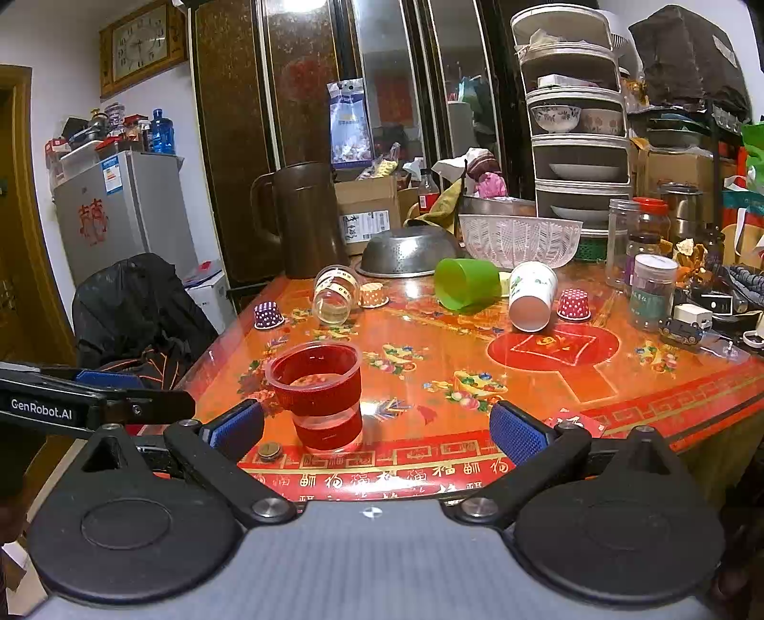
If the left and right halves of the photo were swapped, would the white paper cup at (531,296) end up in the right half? no
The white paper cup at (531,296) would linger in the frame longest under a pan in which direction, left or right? right
